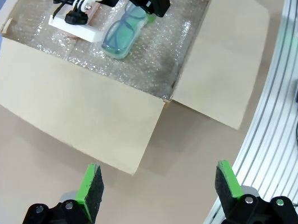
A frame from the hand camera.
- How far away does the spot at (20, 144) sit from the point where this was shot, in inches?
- 16 in
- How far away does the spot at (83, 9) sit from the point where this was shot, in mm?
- 220 mm
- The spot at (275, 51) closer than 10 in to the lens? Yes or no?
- no
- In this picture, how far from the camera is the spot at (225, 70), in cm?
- 29 cm
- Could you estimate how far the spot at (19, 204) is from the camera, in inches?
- 15 in
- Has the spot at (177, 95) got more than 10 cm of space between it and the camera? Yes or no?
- yes
